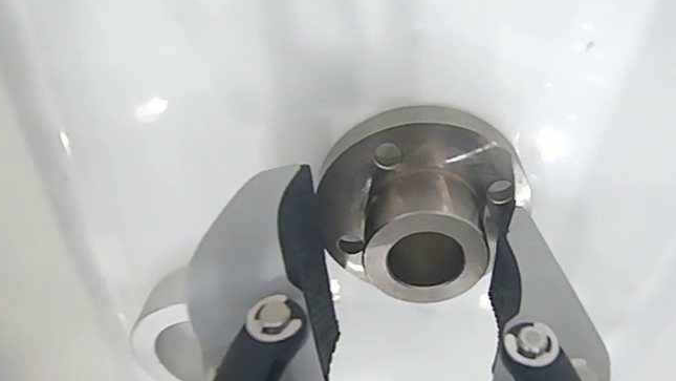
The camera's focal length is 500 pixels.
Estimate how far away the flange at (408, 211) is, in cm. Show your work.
Physical span ≈ 4.7 cm
Opposite edges: (366, 280), (468, 115)
Span in the image = √((468 − 366)² + (280 − 115)²) = 194 px
Distance = focal length × physical span ÷ span in the image = 500 × 4.7 ÷ 194 = 12.1 cm
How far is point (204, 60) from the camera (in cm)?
10.8
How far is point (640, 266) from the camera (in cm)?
15.5
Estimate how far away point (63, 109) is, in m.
0.114
